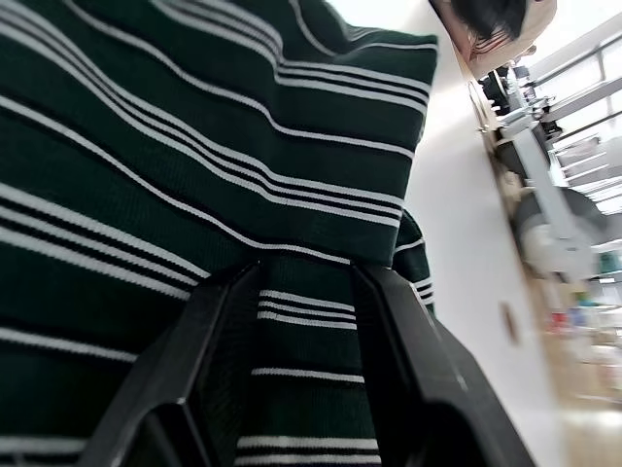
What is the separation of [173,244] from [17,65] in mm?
57

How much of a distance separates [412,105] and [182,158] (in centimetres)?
9.4

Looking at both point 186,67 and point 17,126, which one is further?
point 186,67

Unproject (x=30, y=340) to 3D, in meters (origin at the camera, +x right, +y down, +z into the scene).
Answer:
(-0.061, 0.020, 0.064)

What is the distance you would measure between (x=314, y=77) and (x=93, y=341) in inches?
4.88

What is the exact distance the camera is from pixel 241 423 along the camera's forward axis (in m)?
0.07

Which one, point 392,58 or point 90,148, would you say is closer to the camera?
point 90,148

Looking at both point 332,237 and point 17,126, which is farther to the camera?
point 332,237

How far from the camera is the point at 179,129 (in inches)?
3.74

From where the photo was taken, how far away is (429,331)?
0.200 ft

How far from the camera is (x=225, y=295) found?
71mm

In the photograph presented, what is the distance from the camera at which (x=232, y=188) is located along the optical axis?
4.02 inches

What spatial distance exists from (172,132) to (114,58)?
25 mm

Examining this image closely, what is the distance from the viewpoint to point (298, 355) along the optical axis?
9.5 centimetres

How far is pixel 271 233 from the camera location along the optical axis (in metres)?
0.11

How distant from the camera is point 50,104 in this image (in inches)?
2.84

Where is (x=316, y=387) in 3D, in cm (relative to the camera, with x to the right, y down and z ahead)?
(0.2, 4.2, 9.1)

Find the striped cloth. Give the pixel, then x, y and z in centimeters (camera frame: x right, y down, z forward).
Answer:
(194, 145), at (-3.8, -3.4, 9.7)
